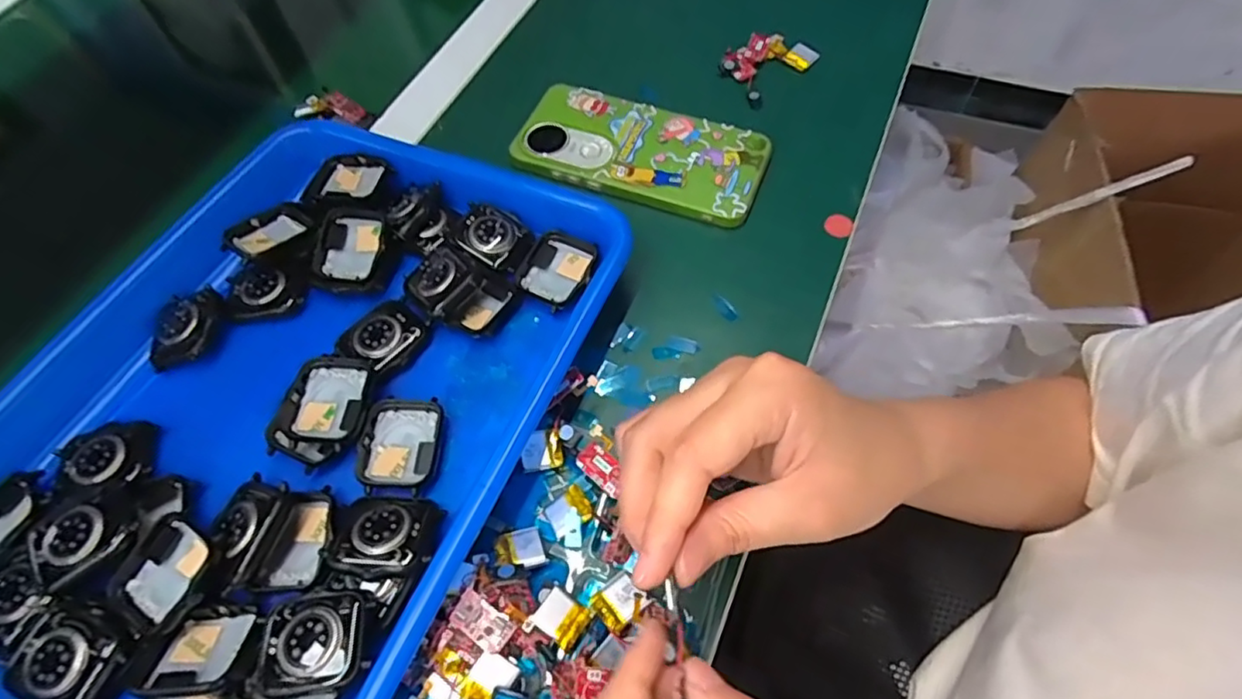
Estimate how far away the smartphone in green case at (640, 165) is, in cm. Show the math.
Edges: (525, 121), (759, 187)
Actual span ≈ 15.8 cm
Span in pixels = √((759 − 525)² + (187 − 121)²) = 243 px
Focal length ≈ 620 px
Distance from the camera = focal length × actual span ÷ span in pixels = 620 × 15.8 ÷ 243 = 40.3 cm
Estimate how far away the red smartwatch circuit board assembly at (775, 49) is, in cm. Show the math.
Edges: (748, 101), (817, 51)
Actual span ≈ 6.2 cm
Span in pixels = √((817 − 748)² + (101 − 51)²) = 85 px
Distance from the camera = focal length × actual span ÷ span in pixels = 620 × 6.2 ÷ 85 = 45.2 cm
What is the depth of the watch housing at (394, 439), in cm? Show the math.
Edges: (400, 399), (400, 488)
Actual span ≈ 4.2 cm
Span in pixels = 488 − 399 = 89 px
Distance from the camera = focal length × actual span ÷ span in pixels = 620 × 4.2 ÷ 89 = 29.3 cm
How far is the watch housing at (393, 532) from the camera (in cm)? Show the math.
Edges: (332, 540), (435, 540)
Actual span ≈ 4.5 cm
Span in pixels = 435 − 332 = 103 px
Distance from the camera = focal length × actual span ÷ span in pixels = 620 × 4.5 ÷ 103 = 27.1 cm
